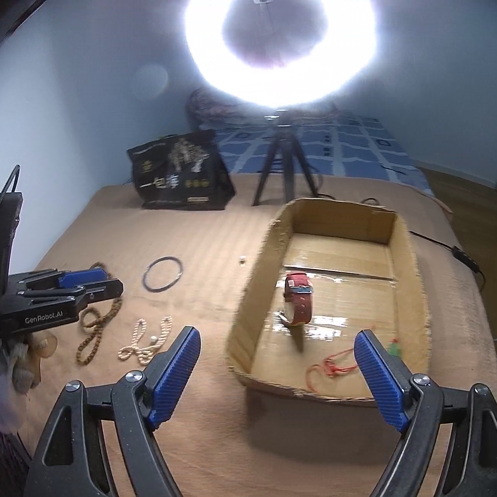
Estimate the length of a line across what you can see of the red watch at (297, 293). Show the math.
Physical size ≈ 5.8 cm
Edge pixels: (295, 326), (299, 271)
Apparent size = √((299 - 295)² + (326 - 271)²) = 55 px
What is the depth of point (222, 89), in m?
0.282
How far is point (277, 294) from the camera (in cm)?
29.8
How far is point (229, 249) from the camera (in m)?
0.372
